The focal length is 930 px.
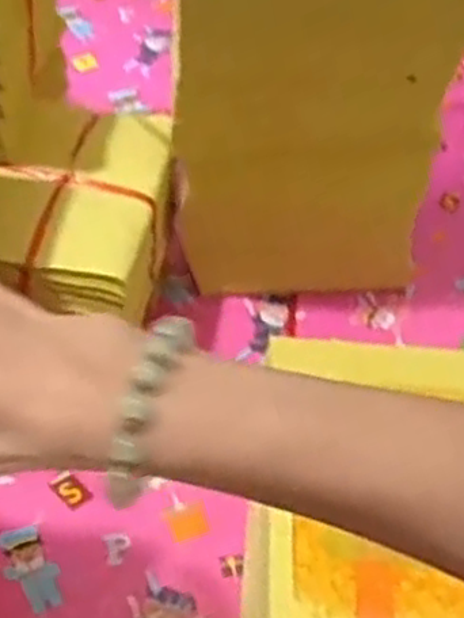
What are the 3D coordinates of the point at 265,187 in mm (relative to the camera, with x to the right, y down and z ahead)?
(21, -79, 616)

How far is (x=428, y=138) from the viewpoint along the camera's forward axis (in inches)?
23.32

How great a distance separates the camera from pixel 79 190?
1.902ft

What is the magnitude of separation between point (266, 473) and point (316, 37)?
0.337 meters

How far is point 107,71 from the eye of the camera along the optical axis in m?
0.892

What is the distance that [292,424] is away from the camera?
0.877 ft

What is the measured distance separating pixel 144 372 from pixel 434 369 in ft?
1.253

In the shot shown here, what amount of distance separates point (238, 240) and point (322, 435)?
15.03 inches

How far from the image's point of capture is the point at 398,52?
537 millimetres

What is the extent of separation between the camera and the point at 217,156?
0.594 m

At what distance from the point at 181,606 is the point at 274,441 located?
0.313 m

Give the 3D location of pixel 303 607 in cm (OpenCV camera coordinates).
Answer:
(3.7, 15.7, 48.0)

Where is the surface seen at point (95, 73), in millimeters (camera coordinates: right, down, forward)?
(-130, -223, 890)

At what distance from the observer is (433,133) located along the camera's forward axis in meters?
0.589

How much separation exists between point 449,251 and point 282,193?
0.679 feet

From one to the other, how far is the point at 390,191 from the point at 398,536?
37.9 cm

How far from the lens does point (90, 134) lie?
2.047 ft

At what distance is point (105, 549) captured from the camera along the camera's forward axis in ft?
1.858
